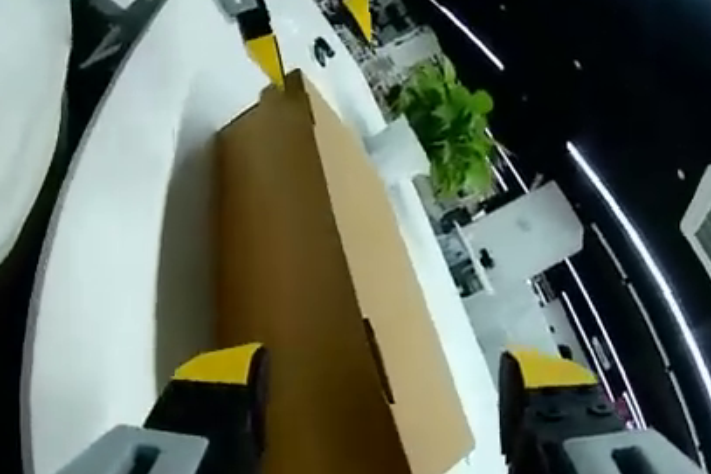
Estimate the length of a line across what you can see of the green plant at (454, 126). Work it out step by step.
Real size ≈ 36.8 cm
Opposite edges: (421, 65), (488, 190)
Size in the image = √((488 - 421)² + (190 - 65)²) = 142 px
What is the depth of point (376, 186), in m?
0.343
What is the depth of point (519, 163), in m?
5.077
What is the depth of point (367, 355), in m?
0.147
